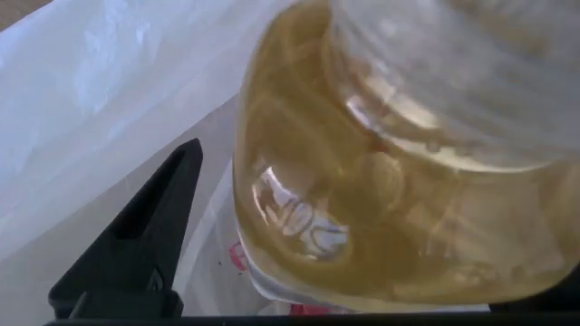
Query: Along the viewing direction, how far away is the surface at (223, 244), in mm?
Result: ~174 mm
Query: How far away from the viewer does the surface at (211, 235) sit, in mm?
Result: ~176 mm
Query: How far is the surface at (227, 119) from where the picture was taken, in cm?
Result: ~19.2 cm
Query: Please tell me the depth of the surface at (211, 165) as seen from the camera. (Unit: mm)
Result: ~186 mm
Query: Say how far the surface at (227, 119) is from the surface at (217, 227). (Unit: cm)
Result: ~6.8 cm
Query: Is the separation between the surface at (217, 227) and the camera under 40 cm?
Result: yes
